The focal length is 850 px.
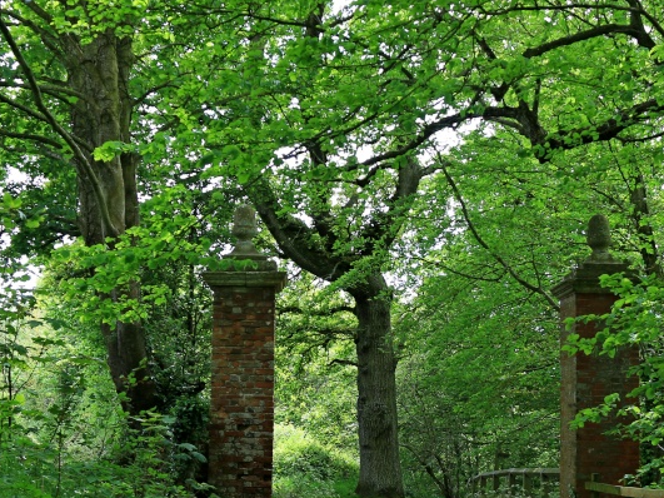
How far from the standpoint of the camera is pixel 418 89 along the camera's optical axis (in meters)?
7.11

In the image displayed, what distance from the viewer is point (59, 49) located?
11.5m

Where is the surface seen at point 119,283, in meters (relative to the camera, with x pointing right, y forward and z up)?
(-2.27, 9.12, -0.37)

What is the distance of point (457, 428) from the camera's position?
2310 centimetres

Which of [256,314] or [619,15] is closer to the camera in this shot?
[619,15]

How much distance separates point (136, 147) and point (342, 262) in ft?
27.5

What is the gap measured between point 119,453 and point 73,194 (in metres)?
8.01

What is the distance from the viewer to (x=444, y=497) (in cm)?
2638

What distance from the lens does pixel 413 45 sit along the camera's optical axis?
7530 millimetres

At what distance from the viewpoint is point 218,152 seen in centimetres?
777

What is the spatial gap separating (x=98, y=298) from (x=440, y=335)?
861 centimetres

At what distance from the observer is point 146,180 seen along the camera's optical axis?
48.0ft

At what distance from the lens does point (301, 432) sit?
2972 centimetres

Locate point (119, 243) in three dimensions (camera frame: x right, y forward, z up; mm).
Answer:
(-2251, 9066, 53)

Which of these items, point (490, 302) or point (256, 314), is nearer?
point (256, 314)

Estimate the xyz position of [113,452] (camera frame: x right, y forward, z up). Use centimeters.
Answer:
(-203, 780, -189)

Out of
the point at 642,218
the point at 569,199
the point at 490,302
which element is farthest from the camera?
the point at 490,302

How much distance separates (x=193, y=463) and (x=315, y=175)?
4.45 m

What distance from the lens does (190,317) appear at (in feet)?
46.9

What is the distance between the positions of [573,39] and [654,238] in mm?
4658

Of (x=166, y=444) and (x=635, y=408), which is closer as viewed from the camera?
(x=635, y=408)

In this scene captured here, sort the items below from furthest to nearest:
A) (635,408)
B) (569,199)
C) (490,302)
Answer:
(490,302) → (569,199) → (635,408)

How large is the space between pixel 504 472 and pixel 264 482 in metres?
8.49
